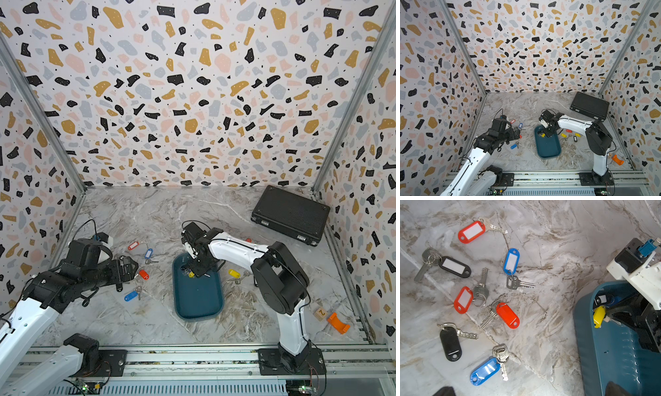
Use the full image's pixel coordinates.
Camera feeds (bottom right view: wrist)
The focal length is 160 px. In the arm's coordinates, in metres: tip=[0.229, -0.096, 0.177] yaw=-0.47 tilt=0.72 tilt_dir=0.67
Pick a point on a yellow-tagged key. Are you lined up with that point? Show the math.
Yellow-tagged key: at (598, 316)
Where the gripper would land if it went straight down: (494, 356)
Gap right in the picture ≈ 0.192 m
Gap up in the picture ≈ 0.065 m
Picture right, in the arm's axes = (cos(yaw), sin(yaw)) = (cos(-0.47), sin(-0.47)) = (0.892, -0.453)
Picture up, in the arm's axes = (-sin(yaw), cos(yaw)) = (0.453, 0.892)
Move = gap right × picture right + gap up × picture up = 0.192 × (0.892, -0.453) + 0.065 × (0.453, 0.892) = (0.201, -0.029) m
Goal = tip + move = (0.229, -0.096) + (0.201, -0.029) = (0.430, -0.125) m
Length of the move = √(0.201² + (-0.029)²) = 0.203 m
Lined up (within 0.02 m)? 0.203 ≥ 0.02, so no
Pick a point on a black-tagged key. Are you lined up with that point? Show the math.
Black-tagged key: at (601, 299)
Where the gripper would land if it went straight down: (494, 356)
Gap right in the picture ≈ 0.207 m
Gap up in the picture ≈ 0.098 m
Picture right, in the arm's axes = (cos(yaw), sin(yaw)) = (cos(-0.47), sin(-0.47)) = (0.892, -0.453)
Picture up, in the arm's axes = (-sin(yaw), cos(yaw)) = (0.453, 0.892)
Move = gap right × picture right + gap up × picture up = 0.207 × (0.892, -0.453) + 0.098 × (0.453, 0.892) = (0.229, -0.006) m
Goal = tip + move = (0.229, -0.096) + (0.229, -0.006) = (0.458, -0.102) m
Length of the move = √(0.229² + (-0.006)²) = 0.229 m
Lined up (within 0.02 m)? 0.229 ≥ 0.02, so no
